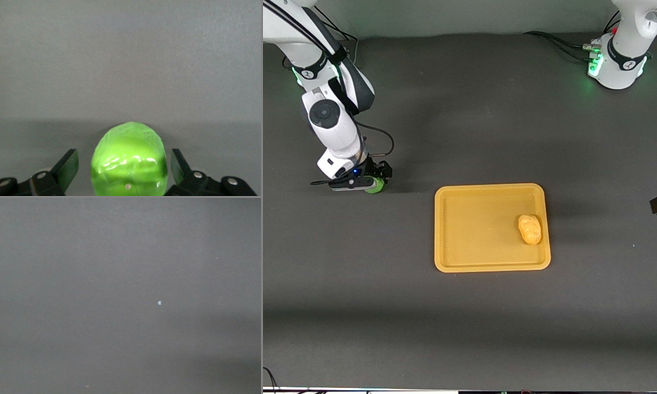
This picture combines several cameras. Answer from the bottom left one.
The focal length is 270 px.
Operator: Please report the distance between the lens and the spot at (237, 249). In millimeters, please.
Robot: 425 millimeters from the camera.
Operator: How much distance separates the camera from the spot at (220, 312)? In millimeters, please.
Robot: About 443 millimeters from the camera.
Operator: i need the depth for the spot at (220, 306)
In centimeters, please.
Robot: Roughly 44.2 centimeters.
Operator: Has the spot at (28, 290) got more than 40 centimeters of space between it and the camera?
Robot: yes
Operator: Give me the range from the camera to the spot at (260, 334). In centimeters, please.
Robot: 43.2 centimeters or so.
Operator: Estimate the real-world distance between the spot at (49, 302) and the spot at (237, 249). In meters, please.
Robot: Close to 0.344 meters.
